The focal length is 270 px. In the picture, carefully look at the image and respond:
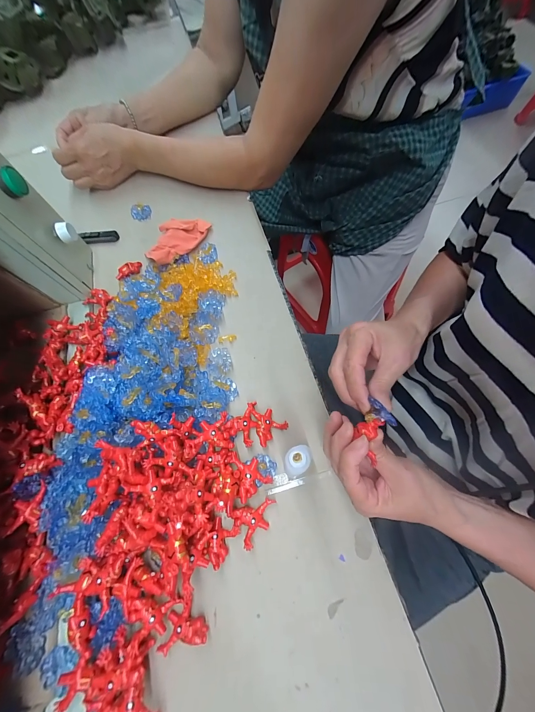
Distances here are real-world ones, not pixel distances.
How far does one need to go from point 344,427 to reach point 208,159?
17.27 inches

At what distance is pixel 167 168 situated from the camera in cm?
45.2

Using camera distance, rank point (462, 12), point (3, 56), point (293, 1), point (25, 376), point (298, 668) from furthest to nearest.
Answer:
point (3, 56) → point (462, 12) → point (25, 376) → point (293, 1) → point (298, 668)

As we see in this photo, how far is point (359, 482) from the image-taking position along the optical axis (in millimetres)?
223

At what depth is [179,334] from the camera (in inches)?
13.86

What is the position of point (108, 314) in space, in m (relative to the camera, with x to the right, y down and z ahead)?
(-0.225, -0.059, 0.378)

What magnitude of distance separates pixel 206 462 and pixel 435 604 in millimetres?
411

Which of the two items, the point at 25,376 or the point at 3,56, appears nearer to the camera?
the point at 25,376

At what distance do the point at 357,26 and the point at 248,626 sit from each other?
2.124 feet

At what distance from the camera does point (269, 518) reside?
28.0cm

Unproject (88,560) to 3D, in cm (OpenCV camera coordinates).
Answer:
(-16.7, 19.1, 24.9)

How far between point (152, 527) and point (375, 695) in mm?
236

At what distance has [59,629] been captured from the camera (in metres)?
0.252

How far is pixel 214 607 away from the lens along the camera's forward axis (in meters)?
0.260

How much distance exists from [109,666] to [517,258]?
0.472m

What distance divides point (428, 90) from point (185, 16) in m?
1.380

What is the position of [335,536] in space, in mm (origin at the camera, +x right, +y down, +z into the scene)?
(69, 184, 272)

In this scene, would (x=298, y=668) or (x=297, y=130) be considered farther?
(x=297, y=130)

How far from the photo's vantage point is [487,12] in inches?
55.78

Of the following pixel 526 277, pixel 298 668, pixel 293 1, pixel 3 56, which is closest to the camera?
pixel 526 277

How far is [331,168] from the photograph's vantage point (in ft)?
1.699

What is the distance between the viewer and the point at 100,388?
0.290 meters
